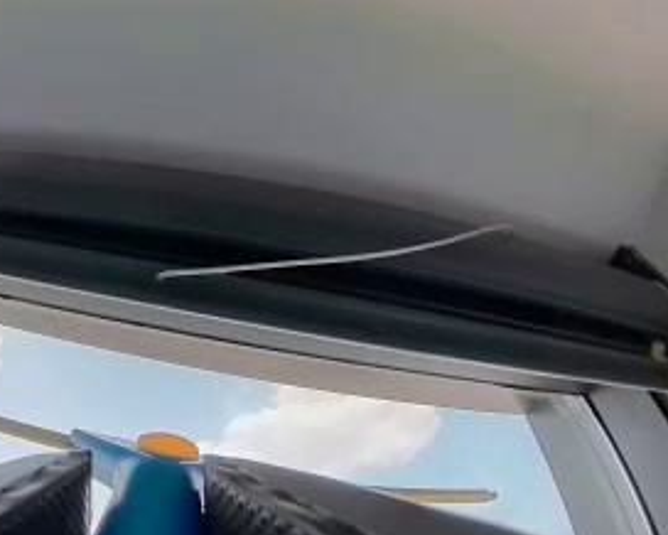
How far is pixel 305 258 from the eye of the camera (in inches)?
7.10

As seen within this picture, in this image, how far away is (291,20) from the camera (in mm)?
224

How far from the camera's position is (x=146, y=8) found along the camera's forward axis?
193mm

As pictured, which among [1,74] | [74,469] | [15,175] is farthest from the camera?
[1,74]

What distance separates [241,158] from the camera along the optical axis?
265mm

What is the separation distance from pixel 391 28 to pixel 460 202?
143 millimetres

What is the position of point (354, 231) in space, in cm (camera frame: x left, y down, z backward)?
(-1.1, -1.8, -20.1)

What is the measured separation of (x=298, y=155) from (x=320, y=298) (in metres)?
0.14

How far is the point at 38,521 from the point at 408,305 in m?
0.18

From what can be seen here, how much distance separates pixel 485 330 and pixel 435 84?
168 millimetres

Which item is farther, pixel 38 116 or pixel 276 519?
pixel 38 116

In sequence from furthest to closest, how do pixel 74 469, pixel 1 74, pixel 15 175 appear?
pixel 1 74
pixel 15 175
pixel 74 469

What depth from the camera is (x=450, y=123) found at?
0.939ft

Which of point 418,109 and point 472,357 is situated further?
point 418,109

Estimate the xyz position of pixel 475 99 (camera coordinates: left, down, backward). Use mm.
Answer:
(-109, -118, -280)

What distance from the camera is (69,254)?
0.14 meters

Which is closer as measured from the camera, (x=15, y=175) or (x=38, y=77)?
(x=15, y=175)

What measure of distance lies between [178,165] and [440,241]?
0.18 meters

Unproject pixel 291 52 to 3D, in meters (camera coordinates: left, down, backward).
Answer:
(0.019, -0.143, -0.235)

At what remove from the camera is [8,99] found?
189 millimetres

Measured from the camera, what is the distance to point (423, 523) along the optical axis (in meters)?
0.07

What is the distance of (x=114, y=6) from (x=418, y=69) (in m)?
0.21

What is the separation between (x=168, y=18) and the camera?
20.1cm
